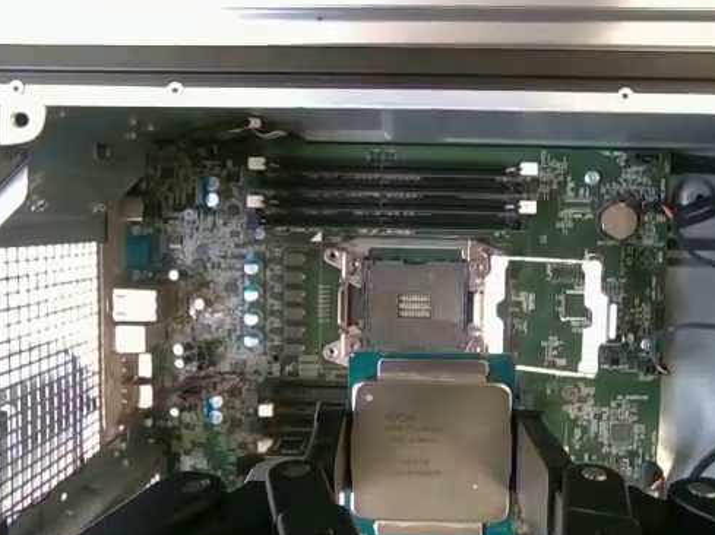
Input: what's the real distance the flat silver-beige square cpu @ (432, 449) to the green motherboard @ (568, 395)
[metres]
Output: Around 0.203 m.
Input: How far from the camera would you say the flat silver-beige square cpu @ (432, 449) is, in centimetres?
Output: The camera is 15.6 cm from the flat silver-beige square cpu @ (432, 449).
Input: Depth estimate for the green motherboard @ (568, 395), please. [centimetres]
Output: It's about 33.0 cm away.
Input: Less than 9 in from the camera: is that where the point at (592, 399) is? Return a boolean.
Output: false
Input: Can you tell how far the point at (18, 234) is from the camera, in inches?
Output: That's 9.3 in.
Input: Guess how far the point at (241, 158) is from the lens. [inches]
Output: 13.0 in.
